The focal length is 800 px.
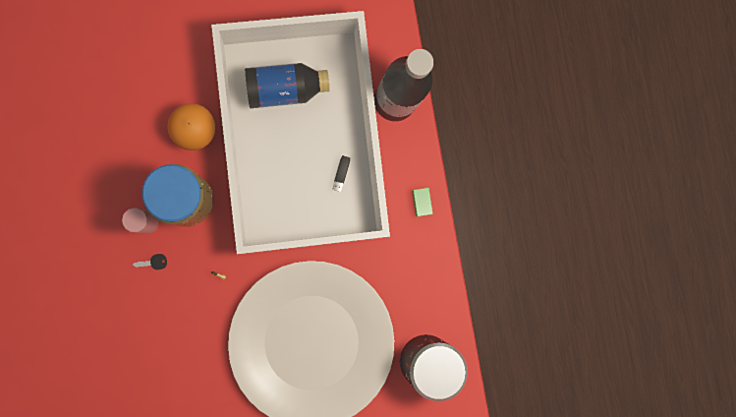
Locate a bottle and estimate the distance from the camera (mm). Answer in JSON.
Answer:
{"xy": [404, 86], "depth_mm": 959}

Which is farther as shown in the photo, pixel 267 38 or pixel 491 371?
pixel 491 371

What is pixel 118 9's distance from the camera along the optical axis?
43.40 inches

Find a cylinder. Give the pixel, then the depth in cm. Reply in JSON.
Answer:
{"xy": [140, 221], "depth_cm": 100.3}

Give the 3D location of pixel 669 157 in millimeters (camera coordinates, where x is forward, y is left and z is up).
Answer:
(2146, -810, 136)

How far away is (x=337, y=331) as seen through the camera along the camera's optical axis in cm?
110.2

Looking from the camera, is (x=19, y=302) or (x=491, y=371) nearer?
(x=19, y=302)

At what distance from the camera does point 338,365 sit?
110.0 cm

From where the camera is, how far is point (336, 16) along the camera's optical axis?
3.456ft

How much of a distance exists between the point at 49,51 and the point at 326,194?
1.400ft

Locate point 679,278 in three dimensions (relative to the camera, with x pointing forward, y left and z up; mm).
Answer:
(2131, -832, -188)

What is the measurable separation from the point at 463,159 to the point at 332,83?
1.02 metres

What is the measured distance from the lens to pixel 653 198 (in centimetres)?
213.6

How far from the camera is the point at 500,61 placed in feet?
6.95

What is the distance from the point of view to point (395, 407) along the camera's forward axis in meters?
1.11

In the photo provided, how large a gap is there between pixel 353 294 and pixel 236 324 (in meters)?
0.16

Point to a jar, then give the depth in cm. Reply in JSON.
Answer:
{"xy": [177, 196], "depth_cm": 95.9}

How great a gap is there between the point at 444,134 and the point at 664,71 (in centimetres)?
62.7

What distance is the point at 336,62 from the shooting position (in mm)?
1123

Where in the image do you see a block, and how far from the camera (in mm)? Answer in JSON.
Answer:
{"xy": [422, 202], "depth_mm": 1110}
